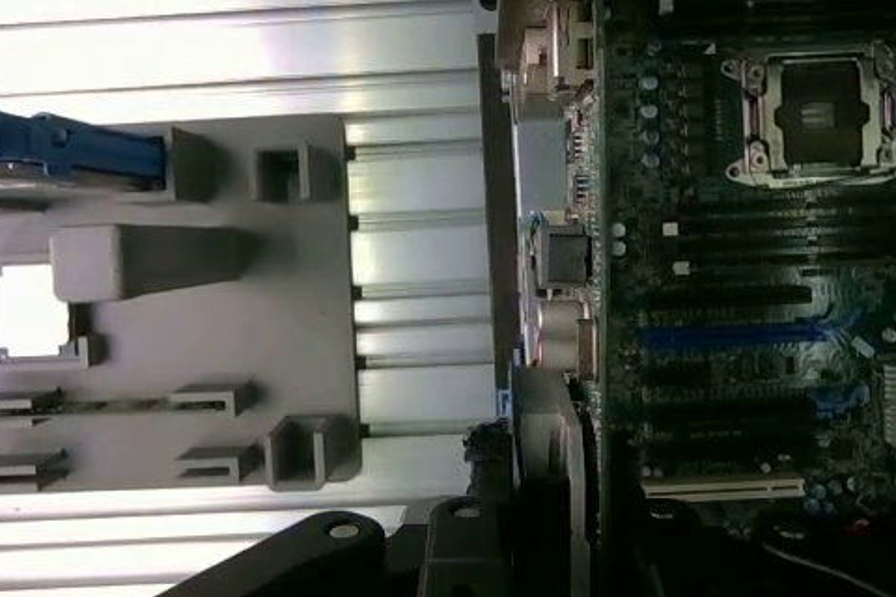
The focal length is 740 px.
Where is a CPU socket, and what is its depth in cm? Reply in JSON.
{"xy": [820, 105], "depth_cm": 39.0}
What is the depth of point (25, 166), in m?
0.28
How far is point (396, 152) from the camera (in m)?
0.41
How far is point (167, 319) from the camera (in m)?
0.41
